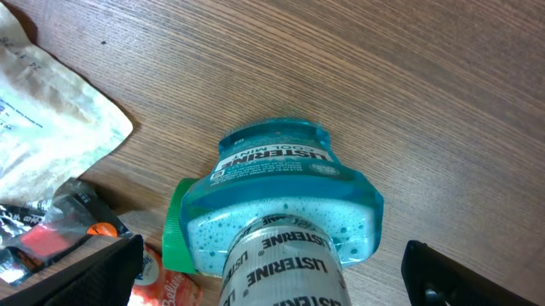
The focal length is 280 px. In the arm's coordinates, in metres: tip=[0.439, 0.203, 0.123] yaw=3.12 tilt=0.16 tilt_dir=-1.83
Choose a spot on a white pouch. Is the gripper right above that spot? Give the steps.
White pouch: at (65, 127)
Going straight down, the gripper lands at: (264, 151)
Gap right in the image ≈ -0.146 m
Gap up in the image ≈ 0.022 m
Image right, in the arm's axes = (cos(yaw), sin(yaw)) = (cos(3.12), sin(3.12)) = (-1.000, 0.022)
Image up, in the arm's axes = (-sin(yaw), cos(yaw)) = (-0.022, -1.000)
Move = gap right × image right + gap up × image up = -0.146 × (-1.000, 0.022) + 0.022 × (-0.022, -1.000) = (0.146, -0.025) m
New position = tip + move = (0.439, 0.203) + (0.146, -0.025) = (0.585, 0.178) m
Distance to move = √(0.146² + (-0.025)²) = 0.148 m
Lined up (within 0.02 m)? 0.148 ≥ 0.02, so no
